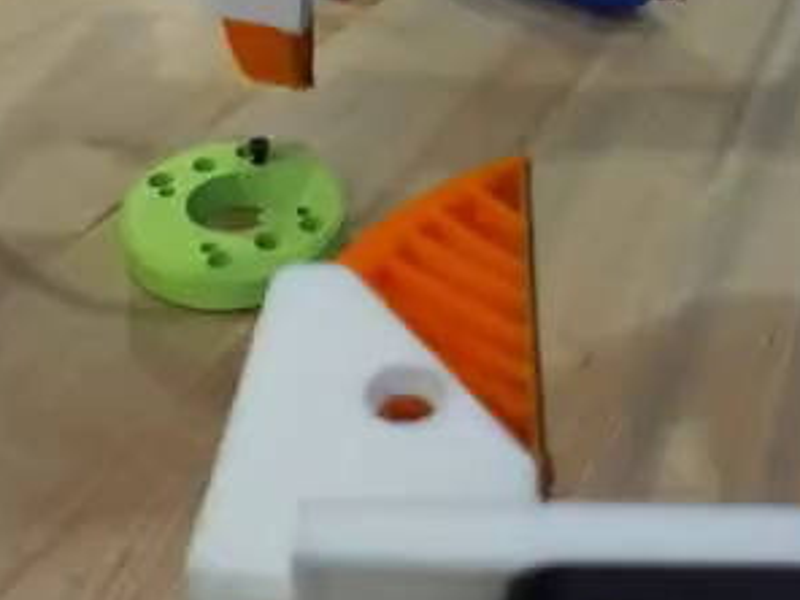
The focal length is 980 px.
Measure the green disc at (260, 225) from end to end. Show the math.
Real span ≈ 8.4 cm
Edges: (122, 225), (341, 225)
Span in the image = 341 − 122 = 219 px
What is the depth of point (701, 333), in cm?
39.2
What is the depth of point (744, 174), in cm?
48.3
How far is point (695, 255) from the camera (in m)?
0.432
